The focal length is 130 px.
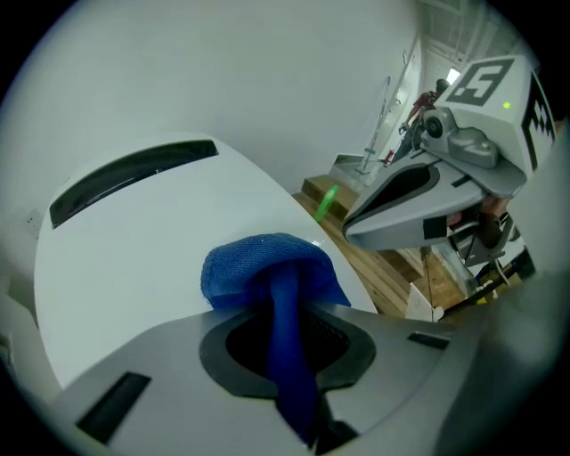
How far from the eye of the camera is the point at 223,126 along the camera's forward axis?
1.139 feet

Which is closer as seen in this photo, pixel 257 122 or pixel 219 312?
pixel 219 312

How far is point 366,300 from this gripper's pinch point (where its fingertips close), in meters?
0.111

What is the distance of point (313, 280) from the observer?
10.8 cm

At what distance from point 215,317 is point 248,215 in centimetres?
11.8

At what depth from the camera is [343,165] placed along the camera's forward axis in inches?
45.69

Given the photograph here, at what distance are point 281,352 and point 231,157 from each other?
280 millimetres

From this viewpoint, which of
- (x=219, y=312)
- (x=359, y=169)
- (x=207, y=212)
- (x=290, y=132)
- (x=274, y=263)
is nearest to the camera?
(x=219, y=312)

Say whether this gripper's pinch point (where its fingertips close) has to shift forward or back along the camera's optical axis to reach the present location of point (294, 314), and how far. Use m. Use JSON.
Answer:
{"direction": "back", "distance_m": 0.021}

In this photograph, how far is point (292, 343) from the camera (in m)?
0.082

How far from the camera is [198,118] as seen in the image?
28.2cm

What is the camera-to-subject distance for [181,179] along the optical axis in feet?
0.499

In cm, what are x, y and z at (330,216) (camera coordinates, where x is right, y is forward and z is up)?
(30.6, 86.4, 8.1)

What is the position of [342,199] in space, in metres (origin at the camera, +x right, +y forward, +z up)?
(0.399, 0.875, 0.207)

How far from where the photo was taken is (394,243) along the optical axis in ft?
0.251

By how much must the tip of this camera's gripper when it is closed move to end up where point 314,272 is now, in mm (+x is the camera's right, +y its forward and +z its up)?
(17, -4, 18)

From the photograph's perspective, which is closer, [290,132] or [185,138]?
[185,138]

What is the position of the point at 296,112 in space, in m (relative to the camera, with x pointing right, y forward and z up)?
(0.051, 0.482, 0.512)

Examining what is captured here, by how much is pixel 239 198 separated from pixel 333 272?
5.63 inches

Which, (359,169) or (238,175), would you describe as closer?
(238,175)

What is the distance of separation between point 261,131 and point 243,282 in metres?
0.561

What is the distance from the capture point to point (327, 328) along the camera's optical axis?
0.062m

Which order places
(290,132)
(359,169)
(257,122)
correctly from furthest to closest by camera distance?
(359,169), (290,132), (257,122)

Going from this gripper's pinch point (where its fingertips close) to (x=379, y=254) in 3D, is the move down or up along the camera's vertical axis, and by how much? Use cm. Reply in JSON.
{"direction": "down", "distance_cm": 10.5}

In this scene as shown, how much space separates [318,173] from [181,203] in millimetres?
1012

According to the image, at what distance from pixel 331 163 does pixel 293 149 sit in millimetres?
527

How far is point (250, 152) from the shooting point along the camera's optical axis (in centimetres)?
49.4
